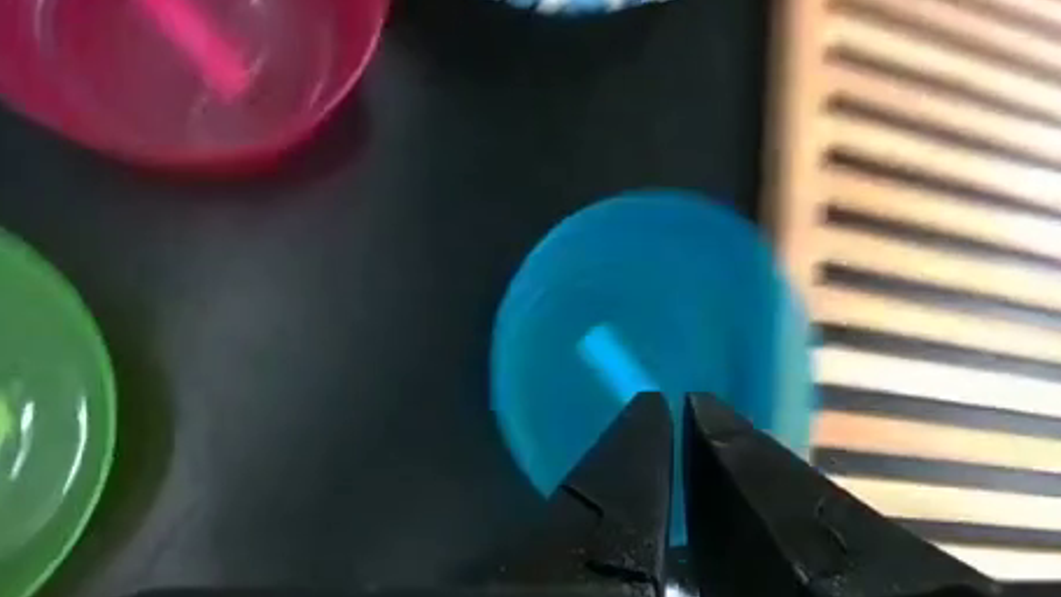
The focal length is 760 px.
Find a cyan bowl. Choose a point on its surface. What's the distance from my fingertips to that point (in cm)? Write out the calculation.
Where the fingertips would meet: at (694, 441), depth ≈ 10.9 cm
Cyan bowl: at (647, 355), depth ≈ 29.1 cm
Forward = object depth − fingertip depth = 29.1 − 10.9 = 18.2 cm
Right of the fingertips ≈ 0.0 cm
Down from the fingertips ≈ -0.2 cm
Straight-line distance = √(forward² + right² + down²) = √(18.2² + 0.0² + (-0.2)²) = 18.2 cm
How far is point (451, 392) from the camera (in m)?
0.27
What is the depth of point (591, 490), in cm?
7.5
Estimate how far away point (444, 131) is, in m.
0.28
